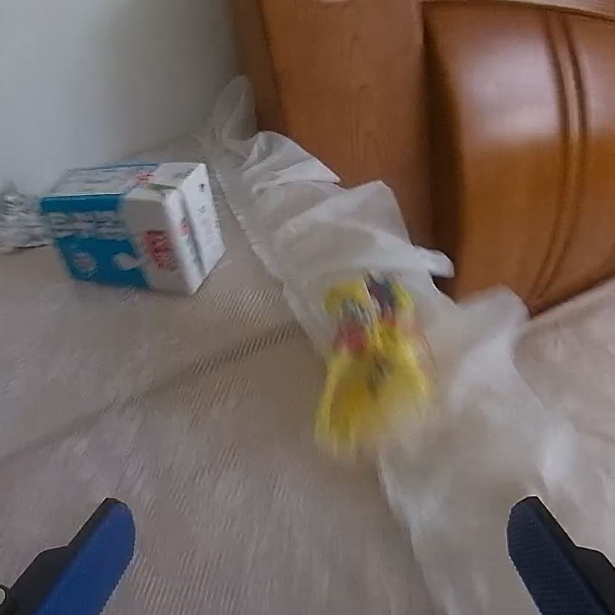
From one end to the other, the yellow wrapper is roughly seventy-five millimetres.
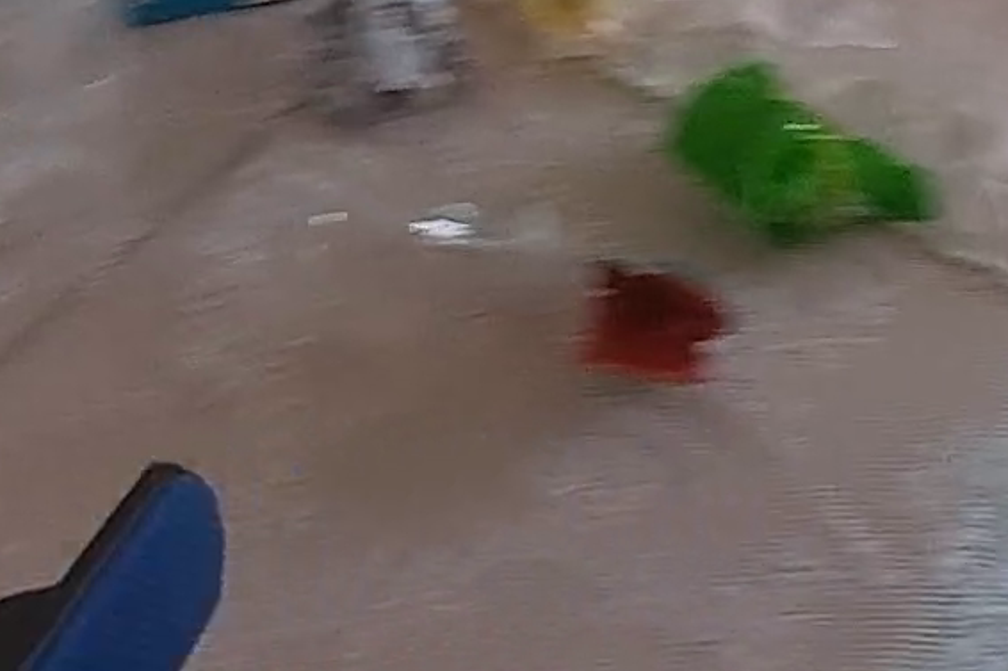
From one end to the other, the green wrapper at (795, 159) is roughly eighty-four millimetres.
